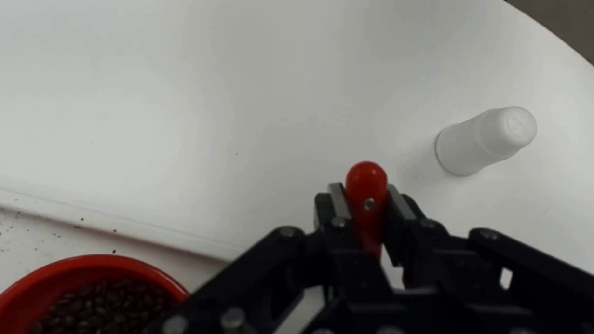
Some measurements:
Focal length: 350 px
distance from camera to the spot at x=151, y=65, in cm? 31.3 cm
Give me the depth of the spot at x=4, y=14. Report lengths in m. 0.318 m
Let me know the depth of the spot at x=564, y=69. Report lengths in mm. 326 mm
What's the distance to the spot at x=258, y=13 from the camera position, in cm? 32.7 cm
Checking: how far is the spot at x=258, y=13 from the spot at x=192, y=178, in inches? 6.4 in
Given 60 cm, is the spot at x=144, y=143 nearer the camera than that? yes
